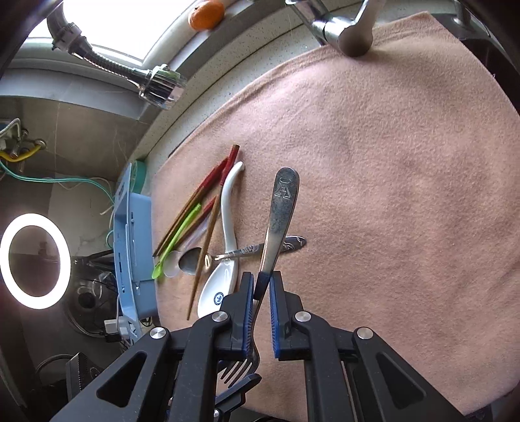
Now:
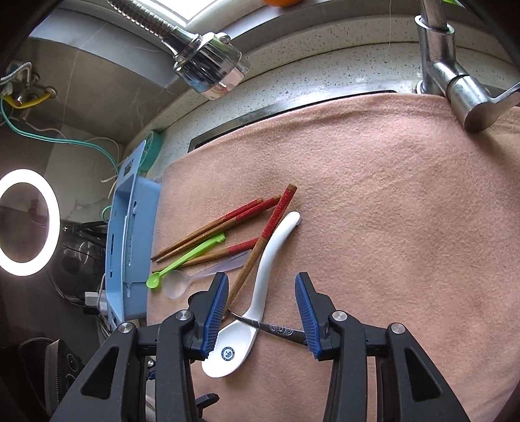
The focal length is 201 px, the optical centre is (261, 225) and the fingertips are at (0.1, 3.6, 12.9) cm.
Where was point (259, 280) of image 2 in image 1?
[223, 217]
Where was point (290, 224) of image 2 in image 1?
[236, 170]
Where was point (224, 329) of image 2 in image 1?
[212, 276]
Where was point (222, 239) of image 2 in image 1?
[199, 207]
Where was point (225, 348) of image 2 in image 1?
[216, 295]
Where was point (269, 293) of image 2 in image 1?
[236, 228]
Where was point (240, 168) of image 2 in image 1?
[202, 154]
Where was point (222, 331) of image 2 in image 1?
[210, 279]
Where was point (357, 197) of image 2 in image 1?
[276, 134]
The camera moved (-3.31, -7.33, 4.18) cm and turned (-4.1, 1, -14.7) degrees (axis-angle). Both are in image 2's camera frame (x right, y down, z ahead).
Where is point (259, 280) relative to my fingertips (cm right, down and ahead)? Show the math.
Same point in image 1: (223, 217)
Lens distortion: small
With the camera's turn undone = (223, 217) rotated by (4.1, -1, 14.7) degrees = (224, 193)
Parallax in y = 193 - 280 = -87 px
Pixels from centre = 193 - 225 = -32 px
Depth = (focal length · move down - pixels from centre · move ahead) / parallax = (201 · (-7.33) - (-32) · 4.18) / (-87) = (-1473.33 - (-133.76)) / (-87) = -1339.57 / (-87) = 15.4 cm
Right of the camera = (x - centre x) · depth / focal length = (259 - 261) · 15.4 / 201 = -0.2 cm
Down from the camera = (y - centre y) · depth / focal length = (280 - 225) · 15.4 / 201 = 4.2 cm
Offset = (right, down, depth) - fingertips = (-0.2, 4.2, 15.4) - (0.1, 3.6, 12.9) = (-0.3, 0.6, 2.5) cm
Between the fingers? no
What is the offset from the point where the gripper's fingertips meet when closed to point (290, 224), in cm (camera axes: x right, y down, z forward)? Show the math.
Same point in image 1: (236, 170)
Lens distortion: small
With the camera's turn undone = (236, 170) rotated by (4.1, -1, 14.7) degrees = (249, 149)
Parallax in y = 149 - 224 = -75 px
Pixels from centre = 149 - 225 = -76 px
Depth = (focal length · move down - pixels from centre · move ahead) / parallax = (201 · (-7.33) - (-76) · 4.18) / (-75) = (-1473.33 - (-317.68)) / (-75) = -1155.65 / (-75) = 15.4 cm
Right of the camera = (x - centre x) · depth / focal length = (290 - 261) · 15.4 / 201 = 2.2 cm
Down from the camera = (y - centre y) · depth / focal length = (224 - 225) · 15.4 / 201 = -0.1 cm
Offset = (right, down, depth) - fingertips = (2.2, -0.1, 15.4) - (0.1, 3.6, 12.9) = (2.1, -3.7, 2.5) cm
Between the fingers? no
